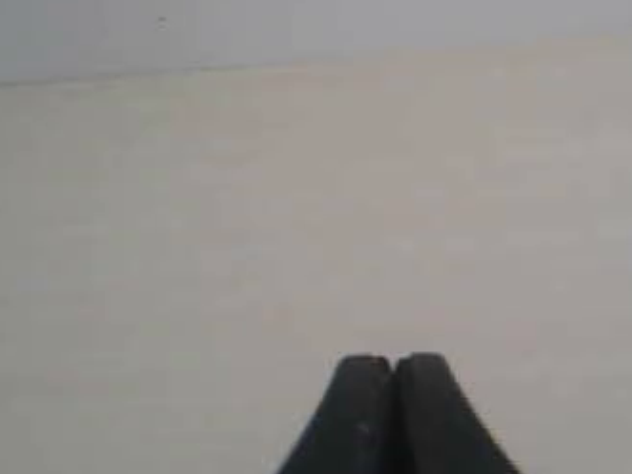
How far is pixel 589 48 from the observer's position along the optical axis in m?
0.674

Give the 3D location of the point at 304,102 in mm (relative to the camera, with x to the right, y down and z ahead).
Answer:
(-8, -92, 641)

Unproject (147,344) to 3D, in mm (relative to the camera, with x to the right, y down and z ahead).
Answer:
(-77, 49, 446)

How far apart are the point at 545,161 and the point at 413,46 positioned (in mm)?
184

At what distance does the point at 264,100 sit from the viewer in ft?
2.129

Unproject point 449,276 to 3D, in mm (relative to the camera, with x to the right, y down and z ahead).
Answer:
(66, 19, 467)

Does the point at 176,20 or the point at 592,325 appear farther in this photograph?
the point at 176,20

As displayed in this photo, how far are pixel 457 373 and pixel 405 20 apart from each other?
0.346 m

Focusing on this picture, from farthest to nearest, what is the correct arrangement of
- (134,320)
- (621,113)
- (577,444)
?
(621,113) → (134,320) → (577,444)

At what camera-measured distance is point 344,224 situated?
0.513m

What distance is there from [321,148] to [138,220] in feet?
0.402

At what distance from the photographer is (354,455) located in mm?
92

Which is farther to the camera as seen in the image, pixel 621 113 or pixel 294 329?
pixel 621 113

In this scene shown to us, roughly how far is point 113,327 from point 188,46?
0.292m

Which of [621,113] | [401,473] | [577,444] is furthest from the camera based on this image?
[621,113]

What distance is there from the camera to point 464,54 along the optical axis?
68.3 centimetres

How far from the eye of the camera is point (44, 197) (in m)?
0.563

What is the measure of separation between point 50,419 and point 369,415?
339mm

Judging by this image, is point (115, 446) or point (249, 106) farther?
point (249, 106)

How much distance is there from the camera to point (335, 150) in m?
0.584

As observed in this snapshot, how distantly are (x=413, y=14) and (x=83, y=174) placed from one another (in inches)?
10.37

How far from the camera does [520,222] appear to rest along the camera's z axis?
50.0 centimetres

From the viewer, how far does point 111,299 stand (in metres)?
0.477
